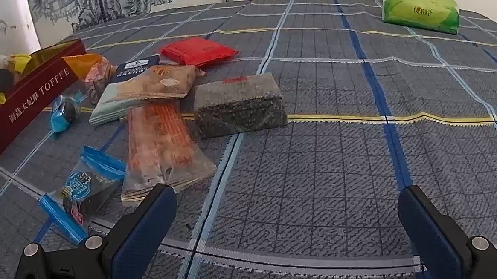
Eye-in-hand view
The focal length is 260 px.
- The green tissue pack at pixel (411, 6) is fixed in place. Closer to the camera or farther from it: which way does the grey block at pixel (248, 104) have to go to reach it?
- farther
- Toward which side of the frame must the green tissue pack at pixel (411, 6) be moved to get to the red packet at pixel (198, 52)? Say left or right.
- left
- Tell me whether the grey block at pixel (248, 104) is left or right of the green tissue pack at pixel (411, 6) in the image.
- left
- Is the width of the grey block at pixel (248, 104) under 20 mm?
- nope
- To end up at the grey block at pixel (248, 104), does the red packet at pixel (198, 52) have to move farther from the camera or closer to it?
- closer
